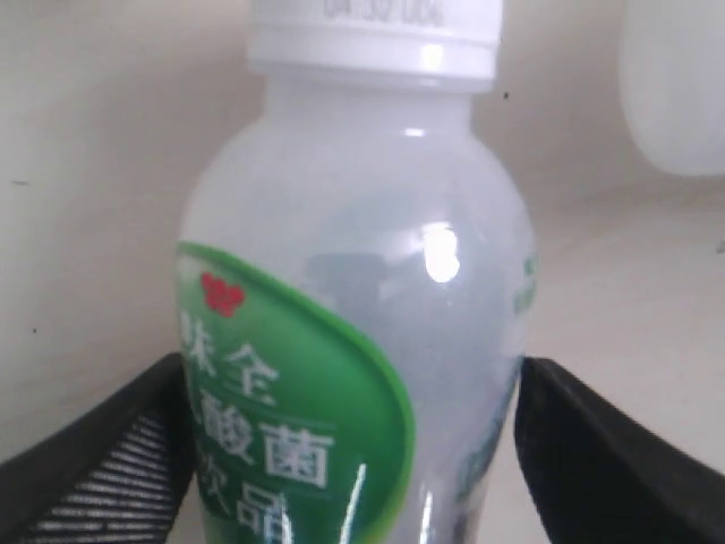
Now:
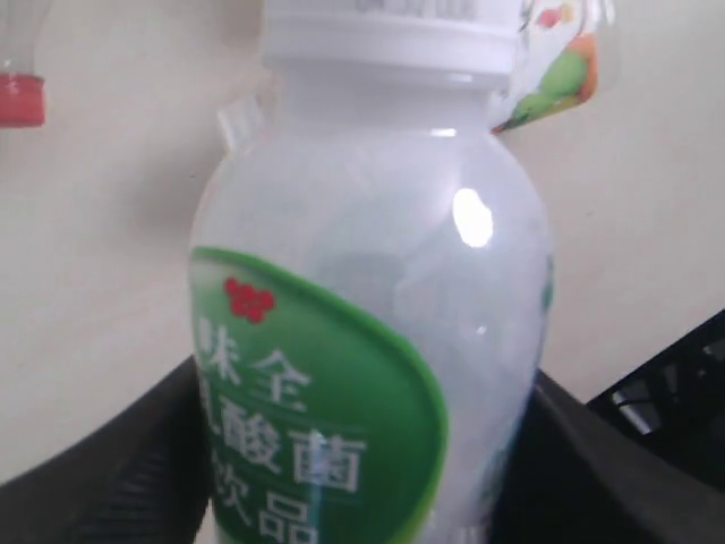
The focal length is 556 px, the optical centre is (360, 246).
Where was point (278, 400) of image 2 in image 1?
moved
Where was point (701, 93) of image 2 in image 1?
out of view
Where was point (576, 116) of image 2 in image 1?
out of view
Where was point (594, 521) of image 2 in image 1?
on the gripper
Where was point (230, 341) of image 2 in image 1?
moved
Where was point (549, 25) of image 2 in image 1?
out of view
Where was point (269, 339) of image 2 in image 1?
moved
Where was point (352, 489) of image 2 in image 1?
moved
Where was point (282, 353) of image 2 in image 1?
moved
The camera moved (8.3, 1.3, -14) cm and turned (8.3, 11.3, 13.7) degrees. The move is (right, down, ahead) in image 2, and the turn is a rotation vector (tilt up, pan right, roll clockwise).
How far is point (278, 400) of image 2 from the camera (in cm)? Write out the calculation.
Match in image 1: it moved, so can't triangulate
Depth by eye ~ 7.7 cm
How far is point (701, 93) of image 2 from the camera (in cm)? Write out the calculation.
Match in image 1: out of view, so can't triangulate
Depth by eye ~ 33.7 cm
